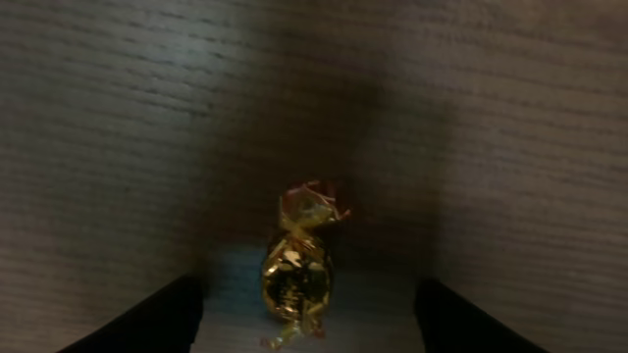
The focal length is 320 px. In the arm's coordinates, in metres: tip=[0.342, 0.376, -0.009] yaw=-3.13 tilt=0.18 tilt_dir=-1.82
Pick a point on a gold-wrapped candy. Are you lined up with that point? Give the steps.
Gold-wrapped candy: pixel (296, 270)
Spot straight below the gripper: (313, 278)
Offset right in the picture ≈ -0.005 m
Offset up in the picture ≈ 0.009 m
Picture right, in the arm's axes = (cos(yaw), sin(yaw)) = (cos(-3.13), sin(-3.13)) = (-1.000, -0.012)
Picture up, in the arm's axes = (-sin(yaw), cos(yaw)) = (0.012, -1.000)
Move = offset right · picture right + offset up · picture up = -0.005 · (-1.000, -0.012) + 0.009 · (0.012, -1.000) = (0.005, -0.009) m
Target = tip + move = (0.342, 0.376) + (0.005, -0.009) = (0.347, 0.367) m
Length of the move = √(0.005² + (-0.009)²) = 0.010 m
Lined up (within 0.02 m)? 0.010 < 0.02, so yes
